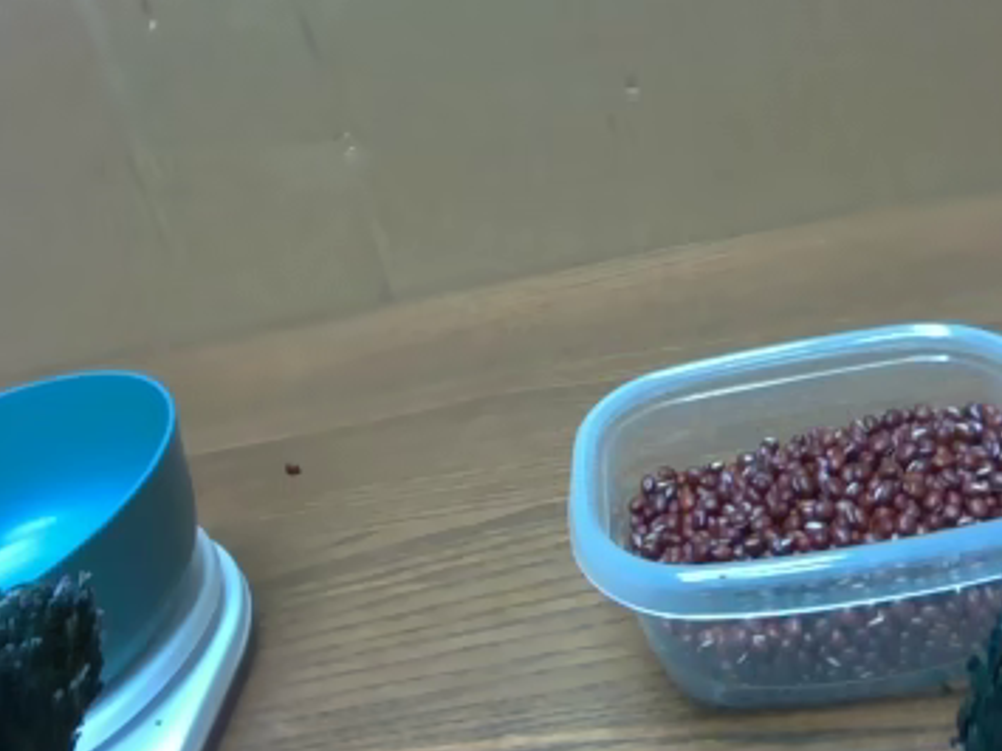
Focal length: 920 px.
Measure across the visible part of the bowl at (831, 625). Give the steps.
Real size ≈ 12.1 cm
Edges: (818, 341), (877, 694)
Size in the image = √((877 - 818)² + (694 - 341)²) = 358 px
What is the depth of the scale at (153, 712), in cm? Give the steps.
Real size ≈ 3.6 cm
Edges: (127, 667), (221, 706)
Size in the image = √((221 - 127)² + (706 - 667)²) = 102 px
Distance = focal length · real size / size in the image = 920 · 3.6 / 102 = 32.5 cm
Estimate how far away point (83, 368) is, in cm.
67.5
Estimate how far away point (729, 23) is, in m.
0.56
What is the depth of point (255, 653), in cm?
36.5
